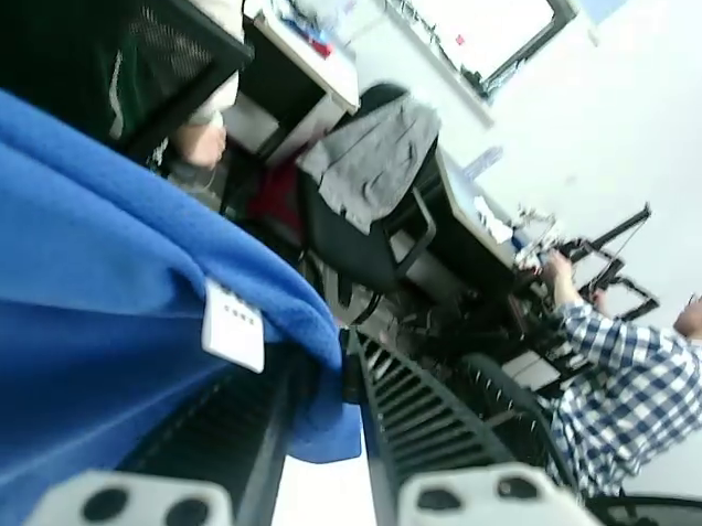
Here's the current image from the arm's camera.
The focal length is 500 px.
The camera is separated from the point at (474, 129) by 247.2 cm.
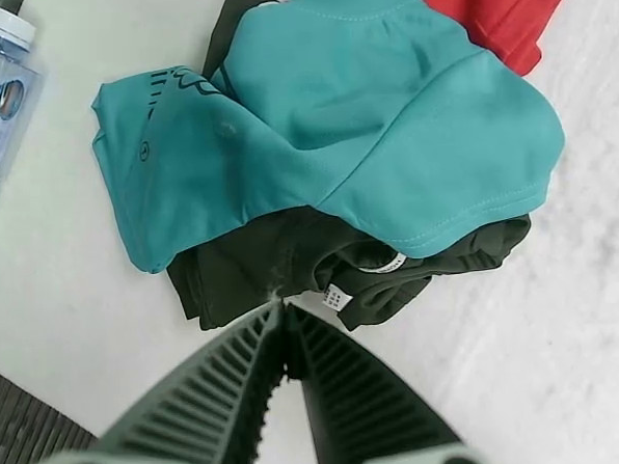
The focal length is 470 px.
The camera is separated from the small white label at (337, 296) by 27.0 cm.
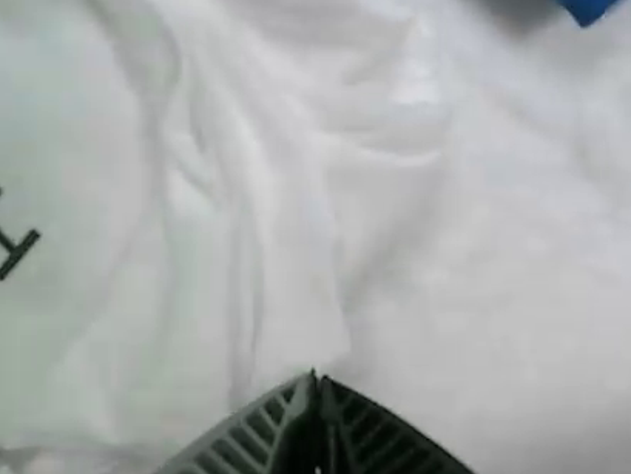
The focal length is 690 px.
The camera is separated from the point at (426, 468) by 10.1 cm.
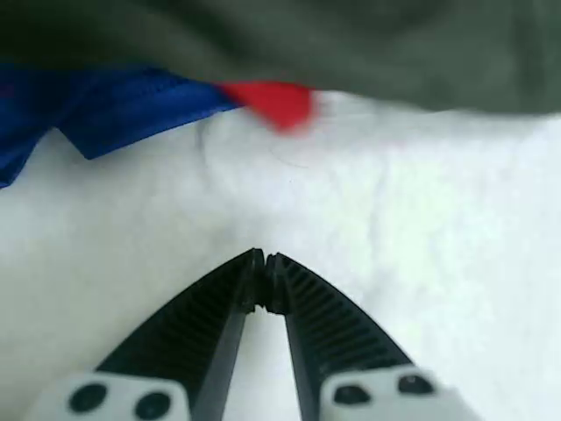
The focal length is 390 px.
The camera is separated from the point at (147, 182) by 14.1 cm.
